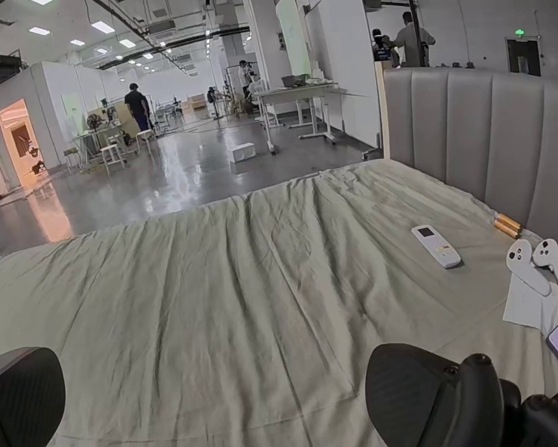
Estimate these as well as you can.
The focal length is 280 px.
hey which is further back, point 208,432 or point 0,61 point 0,61
In this picture, how far from the camera is point 284,18 (centimetres)? Just the number. 355.5
Ranking point 16,151 and point 25,286 by distance from the camera, which comes out farther? point 16,151
From where this photo was taken, how far away is point 172,337 (centimetres)? Just the number. 43.4
How much distance separates the camera from point 97,356 (centimetres)? Just the number. 38.5
